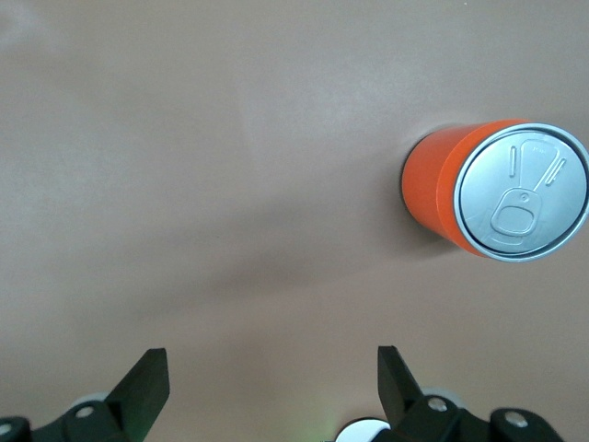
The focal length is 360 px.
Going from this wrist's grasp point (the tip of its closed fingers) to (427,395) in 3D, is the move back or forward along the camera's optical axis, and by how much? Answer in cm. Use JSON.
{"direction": "back", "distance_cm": 5.1}

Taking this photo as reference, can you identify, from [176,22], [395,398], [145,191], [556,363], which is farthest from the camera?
[556,363]

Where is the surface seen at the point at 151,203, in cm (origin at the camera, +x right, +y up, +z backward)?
(-26.0, 3.3, -63.6)

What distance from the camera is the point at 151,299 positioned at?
0.676 meters

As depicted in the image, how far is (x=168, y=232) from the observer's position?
0.647 meters

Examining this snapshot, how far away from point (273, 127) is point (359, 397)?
548 mm

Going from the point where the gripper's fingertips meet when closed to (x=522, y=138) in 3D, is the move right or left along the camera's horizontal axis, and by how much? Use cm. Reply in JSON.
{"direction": "right", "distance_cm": 26.8}

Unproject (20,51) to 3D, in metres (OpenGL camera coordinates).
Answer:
(-0.458, 0.284, -0.586)

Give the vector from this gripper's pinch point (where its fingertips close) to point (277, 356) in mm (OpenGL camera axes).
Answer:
(-27, -203, -531)

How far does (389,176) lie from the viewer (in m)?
0.616

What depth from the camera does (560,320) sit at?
66.5 centimetres

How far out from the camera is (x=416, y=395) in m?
0.114

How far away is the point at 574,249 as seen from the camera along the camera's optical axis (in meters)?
0.635

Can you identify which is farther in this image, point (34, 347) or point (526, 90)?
point (34, 347)

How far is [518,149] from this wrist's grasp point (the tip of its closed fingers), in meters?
0.386

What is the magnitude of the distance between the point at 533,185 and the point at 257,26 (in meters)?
0.464

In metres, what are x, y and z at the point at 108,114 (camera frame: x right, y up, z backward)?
(-0.323, 0.185, -0.605)

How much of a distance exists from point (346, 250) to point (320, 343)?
0.194 m

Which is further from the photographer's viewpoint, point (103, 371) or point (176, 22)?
point (103, 371)

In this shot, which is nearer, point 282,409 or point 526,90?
point 526,90

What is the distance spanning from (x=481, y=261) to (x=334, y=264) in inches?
10.56

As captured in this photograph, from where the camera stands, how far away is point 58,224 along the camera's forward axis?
64.8 centimetres

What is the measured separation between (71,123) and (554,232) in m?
0.746

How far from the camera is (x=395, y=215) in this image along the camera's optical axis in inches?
24.83

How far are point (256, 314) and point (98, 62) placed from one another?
1.695ft

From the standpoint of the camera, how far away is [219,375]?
2.321 feet

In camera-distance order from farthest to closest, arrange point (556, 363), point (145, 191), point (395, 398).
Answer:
point (556, 363), point (145, 191), point (395, 398)
